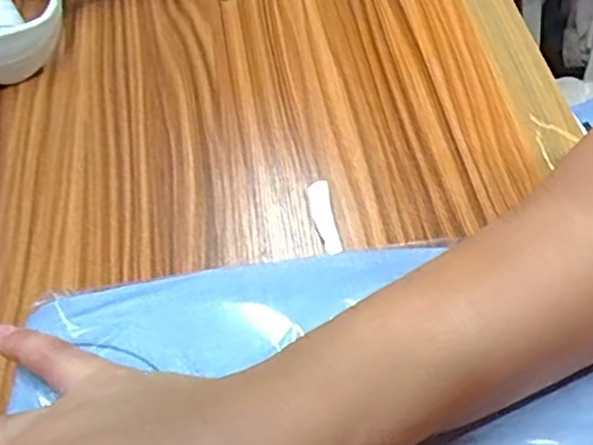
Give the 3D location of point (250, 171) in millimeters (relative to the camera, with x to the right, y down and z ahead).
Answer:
(-26, -30, 394)

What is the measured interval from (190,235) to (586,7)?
89.1 centimetres

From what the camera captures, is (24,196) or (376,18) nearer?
(24,196)

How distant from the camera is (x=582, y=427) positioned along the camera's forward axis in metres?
0.21

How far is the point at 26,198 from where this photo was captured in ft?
1.31

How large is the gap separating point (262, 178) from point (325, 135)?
0.161 ft

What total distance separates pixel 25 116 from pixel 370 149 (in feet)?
0.72

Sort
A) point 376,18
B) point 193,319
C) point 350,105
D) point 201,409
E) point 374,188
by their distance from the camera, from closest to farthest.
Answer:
point 201,409 → point 193,319 → point 374,188 → point 350,105 → point 376,18

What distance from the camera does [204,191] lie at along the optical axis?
39.2 cm

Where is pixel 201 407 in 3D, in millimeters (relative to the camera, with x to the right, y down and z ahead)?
(-26, 51, 189)

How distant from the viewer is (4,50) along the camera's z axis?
42.7 centimetres

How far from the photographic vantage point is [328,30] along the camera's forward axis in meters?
0.46

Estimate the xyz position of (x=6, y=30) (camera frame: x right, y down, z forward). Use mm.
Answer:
(-176, -118, 423)

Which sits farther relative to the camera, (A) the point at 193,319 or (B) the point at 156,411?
(A) the point at 193,319

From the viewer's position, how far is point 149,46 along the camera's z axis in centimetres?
46.5

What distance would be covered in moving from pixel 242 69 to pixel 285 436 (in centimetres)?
31.6

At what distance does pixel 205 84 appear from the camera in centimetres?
44.7

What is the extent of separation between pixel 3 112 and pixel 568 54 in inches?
36.83

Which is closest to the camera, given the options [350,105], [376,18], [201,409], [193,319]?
[201,409]

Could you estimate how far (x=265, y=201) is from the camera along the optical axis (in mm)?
379

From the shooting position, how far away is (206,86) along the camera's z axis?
0.45 m

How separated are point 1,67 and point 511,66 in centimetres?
32.6

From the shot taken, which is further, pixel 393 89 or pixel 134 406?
pixel 393 89
